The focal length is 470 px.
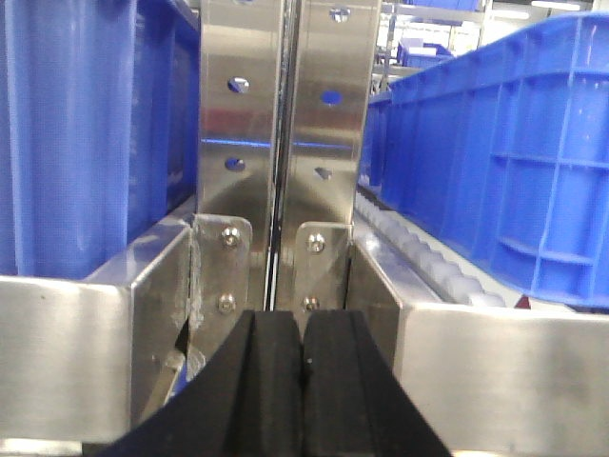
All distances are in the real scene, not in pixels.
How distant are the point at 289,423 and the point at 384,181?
562 mm

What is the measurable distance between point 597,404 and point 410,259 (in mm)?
278

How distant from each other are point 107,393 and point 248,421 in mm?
142

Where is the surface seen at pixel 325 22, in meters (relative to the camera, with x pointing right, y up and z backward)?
(0.019, 0.108, -0.276)

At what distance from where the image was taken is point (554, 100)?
0.264m

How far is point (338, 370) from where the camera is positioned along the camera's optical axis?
83mm

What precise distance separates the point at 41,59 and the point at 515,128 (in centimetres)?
26.6

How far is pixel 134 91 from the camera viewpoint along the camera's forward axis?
0.856 feet

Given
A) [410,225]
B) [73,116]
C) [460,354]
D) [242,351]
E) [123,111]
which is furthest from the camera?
[410,225]

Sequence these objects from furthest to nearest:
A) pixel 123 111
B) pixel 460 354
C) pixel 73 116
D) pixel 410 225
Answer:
1. pixel 410 225
2. pixel 123 111
3. pixel 73 116
4. pixel 460 354

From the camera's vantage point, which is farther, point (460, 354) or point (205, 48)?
point (205, 48)

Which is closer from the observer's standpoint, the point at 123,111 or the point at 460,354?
the point at 460,354

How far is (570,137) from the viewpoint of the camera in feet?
0.860

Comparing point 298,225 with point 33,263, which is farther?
point 298,225

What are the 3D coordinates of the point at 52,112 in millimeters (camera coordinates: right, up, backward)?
(-112, 44, -221)

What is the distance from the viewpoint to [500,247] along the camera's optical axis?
0.302 meters

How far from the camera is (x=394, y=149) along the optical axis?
578mm

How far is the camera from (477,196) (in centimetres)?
34.1

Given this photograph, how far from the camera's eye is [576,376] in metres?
0.203

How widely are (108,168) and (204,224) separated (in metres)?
0.070

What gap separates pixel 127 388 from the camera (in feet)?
0.639

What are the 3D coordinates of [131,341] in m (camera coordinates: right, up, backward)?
(-0.067, -0.055, -0.195)

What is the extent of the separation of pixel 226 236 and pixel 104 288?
120 millimetres
